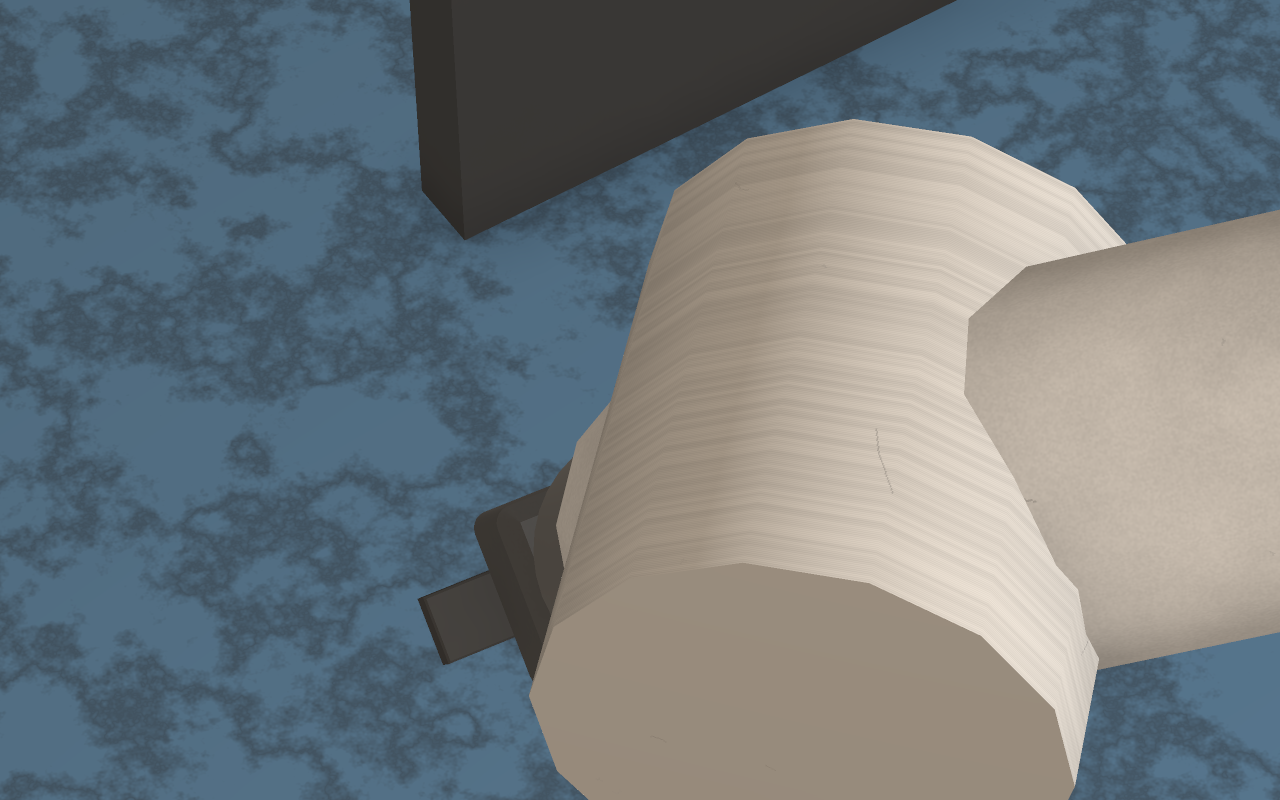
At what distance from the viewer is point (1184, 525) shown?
3.177 feet

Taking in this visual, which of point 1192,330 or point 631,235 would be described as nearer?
point 1192,330

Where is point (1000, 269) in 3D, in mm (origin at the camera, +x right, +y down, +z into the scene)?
(70, -25, 999)

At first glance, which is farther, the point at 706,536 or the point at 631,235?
the point at 631,235

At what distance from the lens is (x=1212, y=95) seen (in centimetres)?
240.6

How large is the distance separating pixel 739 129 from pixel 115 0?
1.009 feet

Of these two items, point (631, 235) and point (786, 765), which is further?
point (631, 235)

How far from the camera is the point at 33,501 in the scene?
2.256 m

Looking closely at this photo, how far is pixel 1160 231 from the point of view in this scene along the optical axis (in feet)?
7.712

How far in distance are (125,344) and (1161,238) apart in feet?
4.460

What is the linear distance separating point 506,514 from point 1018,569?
0.204 m

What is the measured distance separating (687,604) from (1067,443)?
78 mm

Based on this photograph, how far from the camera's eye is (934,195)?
1.004 meters

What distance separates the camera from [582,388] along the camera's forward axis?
7.527ft

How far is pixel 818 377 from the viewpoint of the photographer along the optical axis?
97.4 cm

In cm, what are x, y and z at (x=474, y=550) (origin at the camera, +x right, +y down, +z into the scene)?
(-7.2, 6.5, 223.5)

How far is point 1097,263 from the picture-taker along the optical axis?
0.994 m

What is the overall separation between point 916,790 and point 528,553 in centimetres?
17.6

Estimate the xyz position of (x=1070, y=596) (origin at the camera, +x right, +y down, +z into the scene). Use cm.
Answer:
(8.1, 3.7, 97.5)

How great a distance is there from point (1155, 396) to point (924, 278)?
0.053m

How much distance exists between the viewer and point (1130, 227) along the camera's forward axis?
7.718 ft
